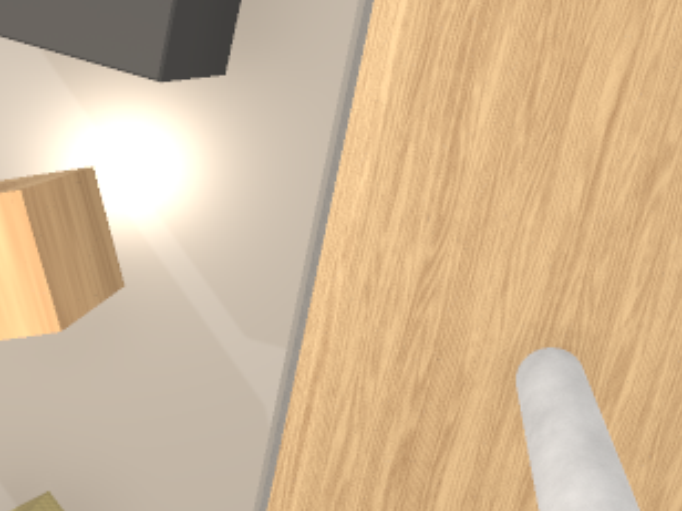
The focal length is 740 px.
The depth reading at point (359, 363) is 97.2 cm.
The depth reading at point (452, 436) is 98.1 cm.
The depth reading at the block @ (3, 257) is 24.5 cm.
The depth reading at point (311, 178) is 27.1 cm.
